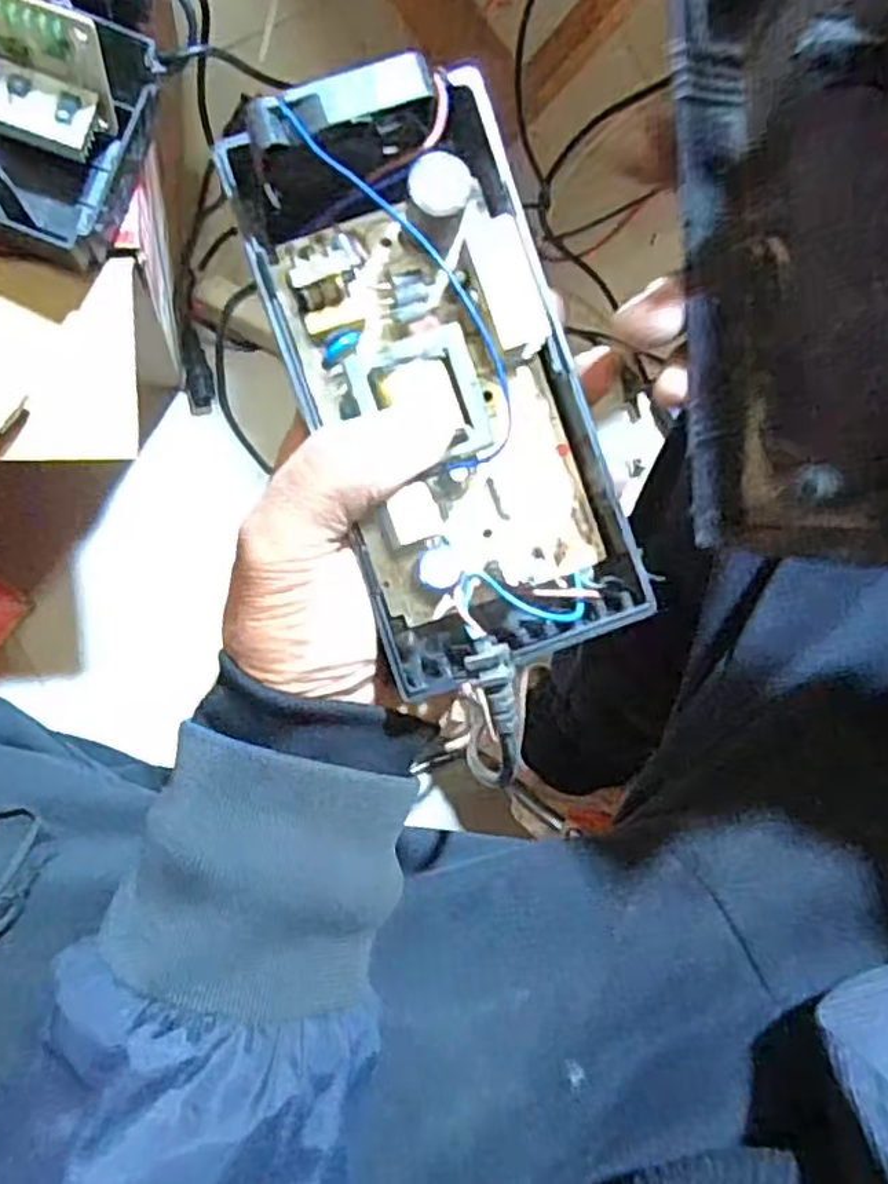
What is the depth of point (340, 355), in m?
0.220
